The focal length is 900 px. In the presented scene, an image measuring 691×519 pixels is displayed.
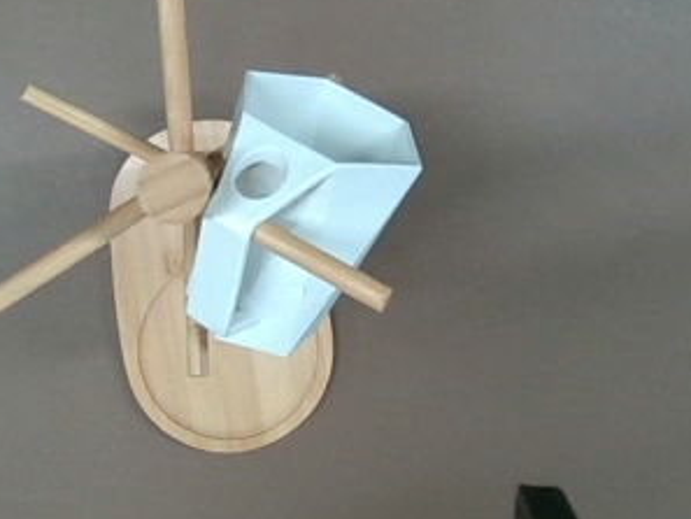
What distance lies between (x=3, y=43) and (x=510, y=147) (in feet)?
1.126

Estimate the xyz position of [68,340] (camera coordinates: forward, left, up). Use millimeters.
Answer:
(596, 184, -54)

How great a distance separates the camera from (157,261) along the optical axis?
587 mm

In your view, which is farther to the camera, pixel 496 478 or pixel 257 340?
pixel 496 478

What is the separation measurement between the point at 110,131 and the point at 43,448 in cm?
26.0

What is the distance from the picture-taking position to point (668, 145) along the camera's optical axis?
62.8cm

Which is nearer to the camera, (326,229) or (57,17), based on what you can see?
(326,229)

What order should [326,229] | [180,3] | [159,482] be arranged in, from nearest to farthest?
[180,3] → [326,229] → [159,482]

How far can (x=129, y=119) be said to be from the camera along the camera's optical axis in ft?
1.911

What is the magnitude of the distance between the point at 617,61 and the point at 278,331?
13.66 inches

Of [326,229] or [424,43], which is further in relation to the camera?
[424,43]

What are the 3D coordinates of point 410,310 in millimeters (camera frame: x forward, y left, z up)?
(620, -44, -34)

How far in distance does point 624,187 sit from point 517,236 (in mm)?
82

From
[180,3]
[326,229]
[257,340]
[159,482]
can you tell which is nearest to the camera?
[180,3]

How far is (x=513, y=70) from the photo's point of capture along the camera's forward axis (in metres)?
0.609

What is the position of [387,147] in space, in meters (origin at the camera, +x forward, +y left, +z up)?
(0.375, -0.017, 0.047)

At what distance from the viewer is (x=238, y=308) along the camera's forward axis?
37.5 centimetres

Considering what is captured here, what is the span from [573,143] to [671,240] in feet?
0.322

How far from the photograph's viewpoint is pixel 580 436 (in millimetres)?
645

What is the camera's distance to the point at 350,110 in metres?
0.381

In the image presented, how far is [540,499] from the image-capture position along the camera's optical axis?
14.6 cm

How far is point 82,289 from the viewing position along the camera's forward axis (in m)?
0.593

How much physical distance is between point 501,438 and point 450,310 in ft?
0.319
